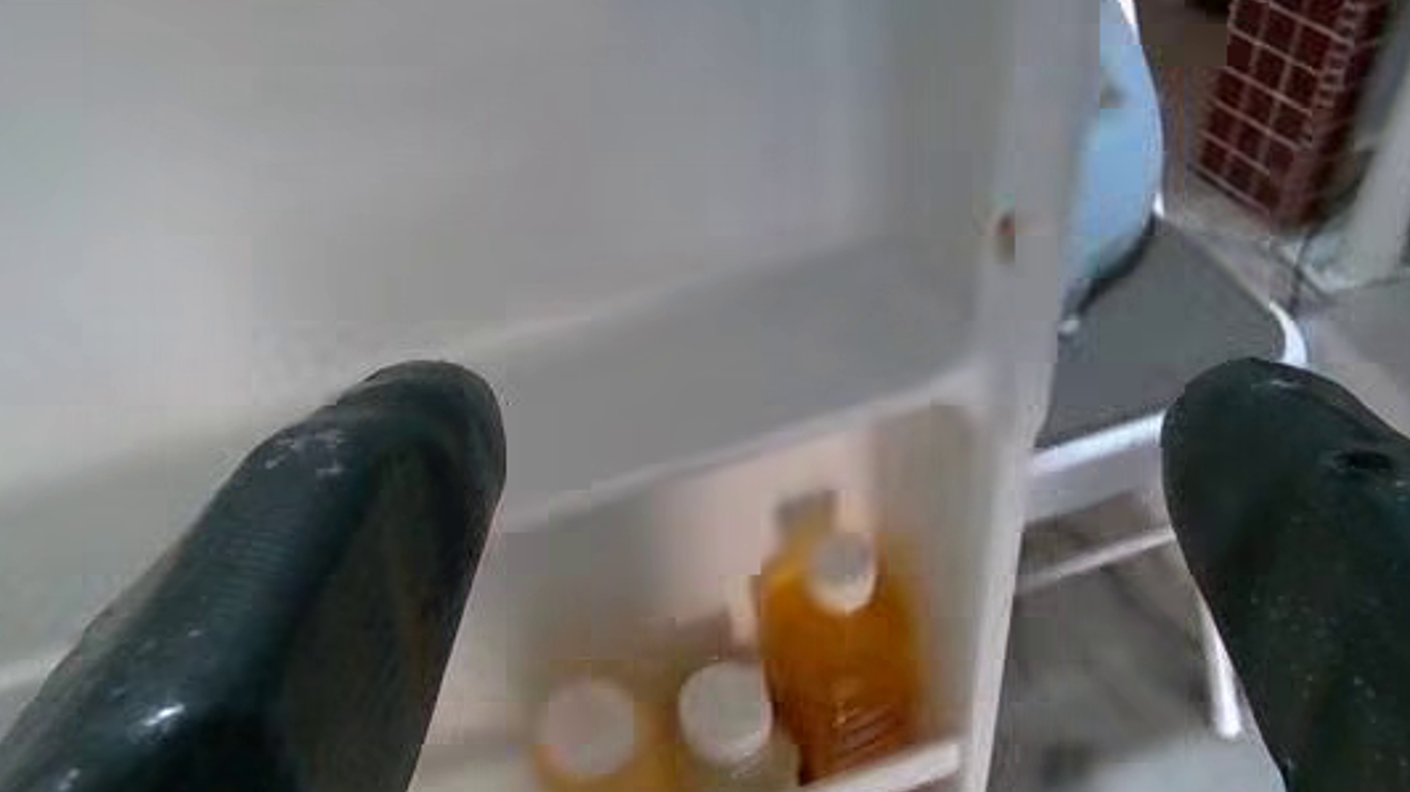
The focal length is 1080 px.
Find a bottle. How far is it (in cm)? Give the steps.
Location: (833, 626)
Edge pixels: (769, 675), (910, 628)
Apparent size = √((910 − 769)² + (675 − 628)²) = 149 px
True size ≈ 7.1 cm
Distance = focal length × true size ÷ apparent size = 1080 × 7.1 ÷ 149 = 51.5 cm
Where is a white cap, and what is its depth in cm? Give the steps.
Location: (722, 700)
Edge pixels: (726, 663), (726, 764)
Apparent size = 764 − 663 = 101 px
True size ≈ 4.4 cm
Distance = focal length × true size ÷ apparent size = 1080 × 4.4 ÷ 101 = 47.0 cm
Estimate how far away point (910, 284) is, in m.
0.34
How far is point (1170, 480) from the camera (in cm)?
10.5
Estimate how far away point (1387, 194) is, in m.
1.21
